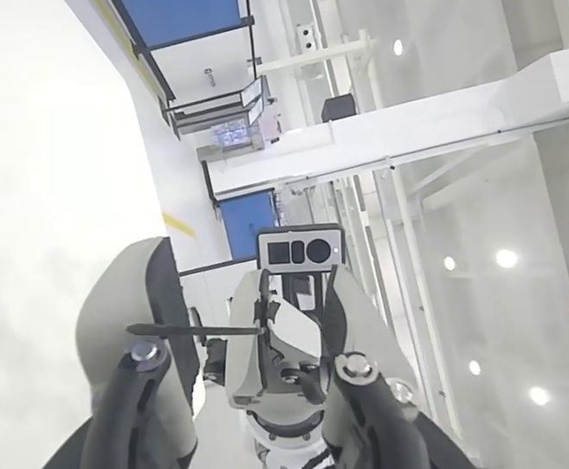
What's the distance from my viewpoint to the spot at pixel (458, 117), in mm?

3275 mm

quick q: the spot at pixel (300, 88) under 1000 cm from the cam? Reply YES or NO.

YES

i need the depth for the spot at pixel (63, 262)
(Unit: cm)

32.5 cm

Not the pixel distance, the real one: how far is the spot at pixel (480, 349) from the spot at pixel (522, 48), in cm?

296.6 cm

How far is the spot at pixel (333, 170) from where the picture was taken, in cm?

336.7 cm

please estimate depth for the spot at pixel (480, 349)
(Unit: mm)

4411 mm

